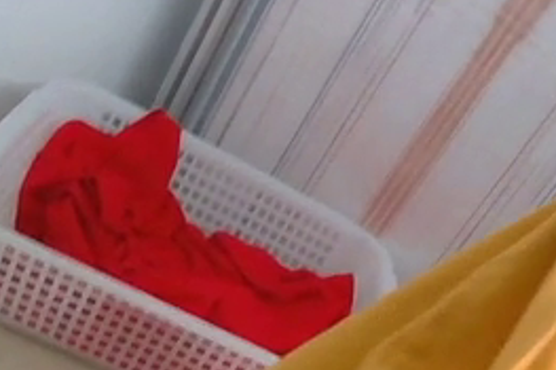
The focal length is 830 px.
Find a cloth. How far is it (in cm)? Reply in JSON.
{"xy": [96, 199], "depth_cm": 68.5}
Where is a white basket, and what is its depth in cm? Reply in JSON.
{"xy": [26, 284], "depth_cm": 56.5}
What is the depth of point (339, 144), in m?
0.808
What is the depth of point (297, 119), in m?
0.826
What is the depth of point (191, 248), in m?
0.742
